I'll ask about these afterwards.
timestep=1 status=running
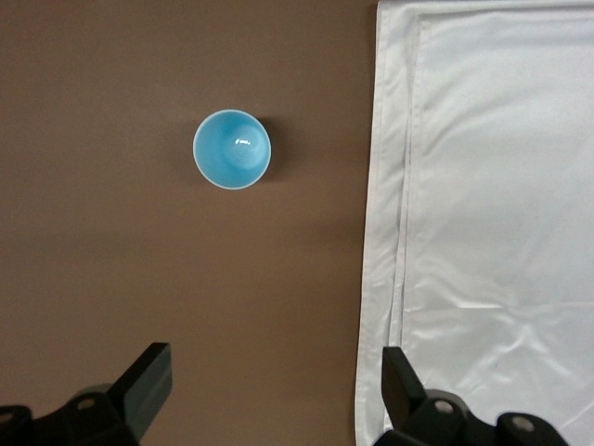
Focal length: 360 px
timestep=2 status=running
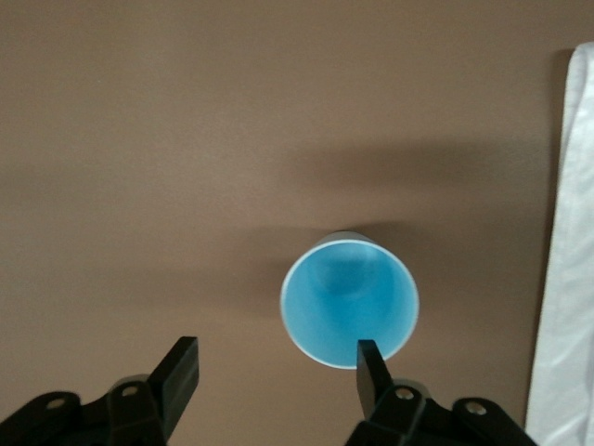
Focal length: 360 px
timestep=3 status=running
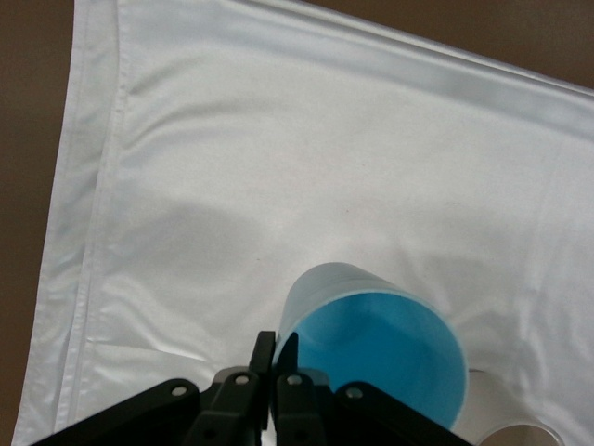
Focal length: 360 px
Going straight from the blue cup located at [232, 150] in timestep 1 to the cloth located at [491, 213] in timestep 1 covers 13in.
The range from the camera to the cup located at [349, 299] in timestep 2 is 11in.
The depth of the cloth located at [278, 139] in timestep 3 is 14in.
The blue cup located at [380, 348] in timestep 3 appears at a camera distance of 8in.
